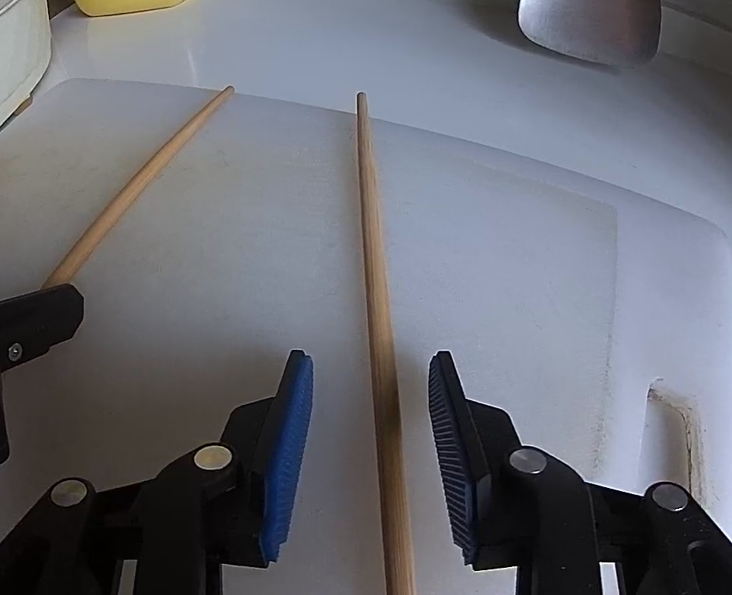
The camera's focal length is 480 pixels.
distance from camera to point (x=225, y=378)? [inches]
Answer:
Its depth is about 5in.
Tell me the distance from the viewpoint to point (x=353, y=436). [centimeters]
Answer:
It's about 12cm away.
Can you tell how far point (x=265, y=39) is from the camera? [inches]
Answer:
The camera is 11in from point (x=265, y=39).
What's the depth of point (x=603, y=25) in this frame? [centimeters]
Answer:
23cm.
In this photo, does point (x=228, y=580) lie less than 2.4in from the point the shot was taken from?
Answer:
no
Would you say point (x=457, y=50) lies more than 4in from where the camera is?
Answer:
yes
